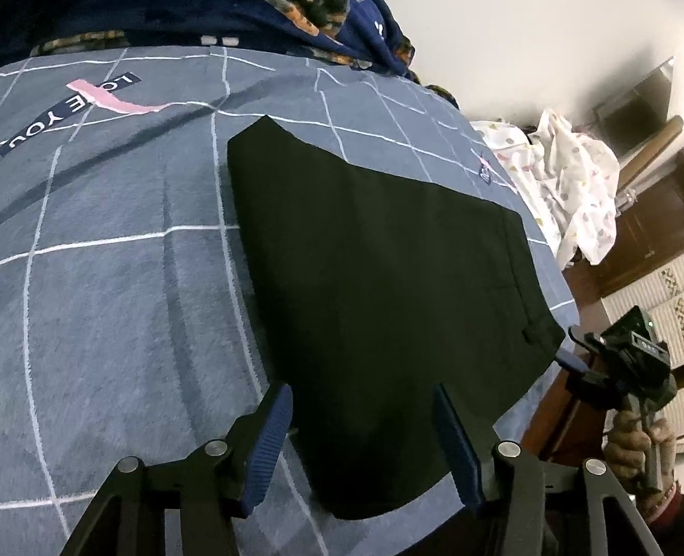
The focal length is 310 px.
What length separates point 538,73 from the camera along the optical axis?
68.4 centimetres

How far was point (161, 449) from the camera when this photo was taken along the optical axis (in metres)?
0.106

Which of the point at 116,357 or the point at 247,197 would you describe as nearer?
the point at 116,357

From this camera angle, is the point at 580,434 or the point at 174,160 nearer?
the point at 174,160

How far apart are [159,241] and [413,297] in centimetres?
14.6

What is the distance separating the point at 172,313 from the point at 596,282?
3.348m

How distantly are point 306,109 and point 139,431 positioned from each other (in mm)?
301

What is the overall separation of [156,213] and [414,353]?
6.52 inches

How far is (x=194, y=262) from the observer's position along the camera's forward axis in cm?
15.9

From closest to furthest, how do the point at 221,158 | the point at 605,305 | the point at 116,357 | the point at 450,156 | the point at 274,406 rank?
1. the point at 274,406
2. the point at 116,357
3. the point at 221,158
4. the point at 450,156
5. the point at 605,305

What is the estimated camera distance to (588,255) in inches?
30.15

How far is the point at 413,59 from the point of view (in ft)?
1.945

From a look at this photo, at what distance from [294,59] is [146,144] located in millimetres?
252

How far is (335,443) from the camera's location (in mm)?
118

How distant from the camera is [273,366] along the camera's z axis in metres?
0.155

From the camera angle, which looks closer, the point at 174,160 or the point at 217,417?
the point at 217,417

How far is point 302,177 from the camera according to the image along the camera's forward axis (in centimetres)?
17.8

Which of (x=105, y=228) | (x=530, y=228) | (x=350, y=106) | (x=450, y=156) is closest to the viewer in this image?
(x=105, y=228)

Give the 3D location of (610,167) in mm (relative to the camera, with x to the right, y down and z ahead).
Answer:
(1004, -459, 809)

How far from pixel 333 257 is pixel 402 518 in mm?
158

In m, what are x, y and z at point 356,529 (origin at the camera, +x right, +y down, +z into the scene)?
(0.005, 0.133, 0.127)

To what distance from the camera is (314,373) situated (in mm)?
127

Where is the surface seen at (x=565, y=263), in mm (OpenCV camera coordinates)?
(712, -64, 816)
